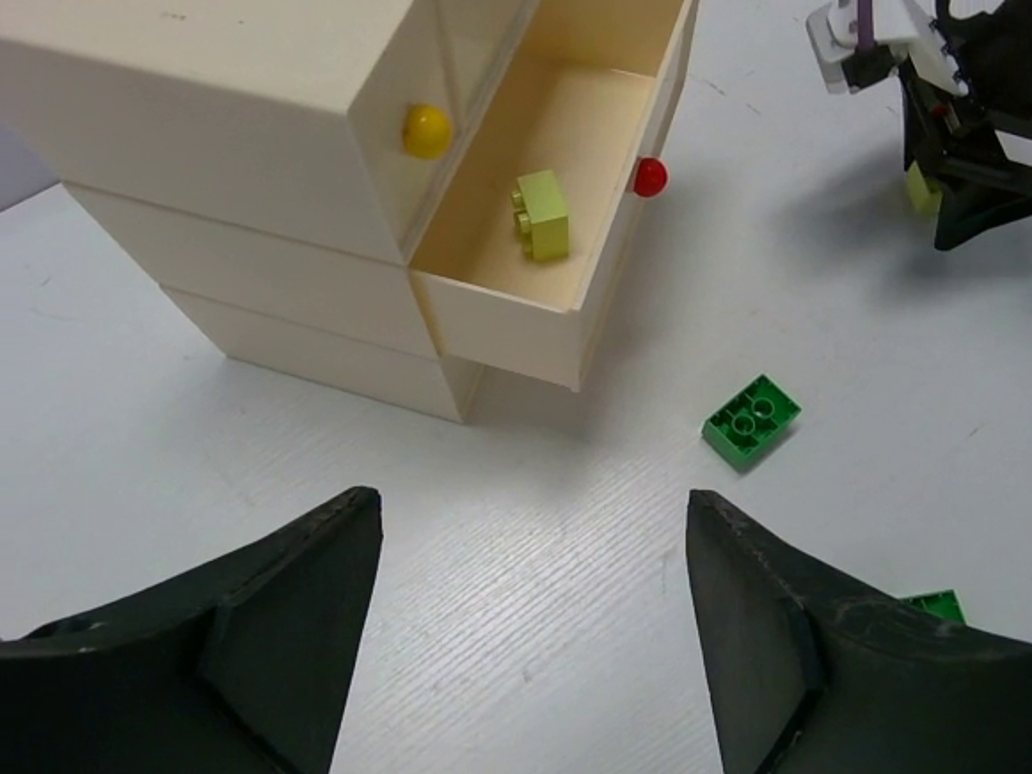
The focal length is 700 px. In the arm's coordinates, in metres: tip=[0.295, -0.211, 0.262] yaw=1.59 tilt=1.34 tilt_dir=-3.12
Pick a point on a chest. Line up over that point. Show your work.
Chest: pixel (269, 208)
Going straight down, the gripper lands at: (553, 663)
Gap right in the picture ~ -0.109 m
Gap up in the picture ~ 0.146 m
Picture right, in the arm's axes = (cos(yaw), sin(yaw)) = (cos(1.59), sin(1.59)) = (-0.019, 1.000)
Picture up, in the arm's axes = (-sin(yaw), cos(yaw)) = (-1.000, -0.019)
Move = gap right * picture right + gap up * picture up = -0.109 * (-0.019, 1.000) + 0.146 * (-1.000, -0.019) = (-0.144, -0.112) m
Goal = tip + move = (0.295, -0.211) + (-0.144, -0.112) = (0.151, -0.323) m
Length of the move = sqrt((-0.144)**2 + (-0.112)**2) = 0.182 m
Lined up before the move (within 0.02 m)? 0.182 >= 0.02, so no
